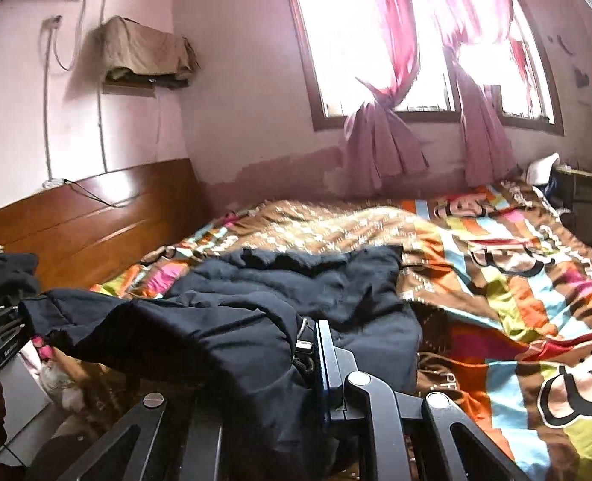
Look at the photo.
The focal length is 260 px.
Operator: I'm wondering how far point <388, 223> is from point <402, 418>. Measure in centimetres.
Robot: 81.3 cm
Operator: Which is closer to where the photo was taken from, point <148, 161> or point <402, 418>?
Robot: Point <402, 418>
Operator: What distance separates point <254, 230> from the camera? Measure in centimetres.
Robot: 116.9 cm
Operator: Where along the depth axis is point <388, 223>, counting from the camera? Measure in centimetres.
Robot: 81.8 cm
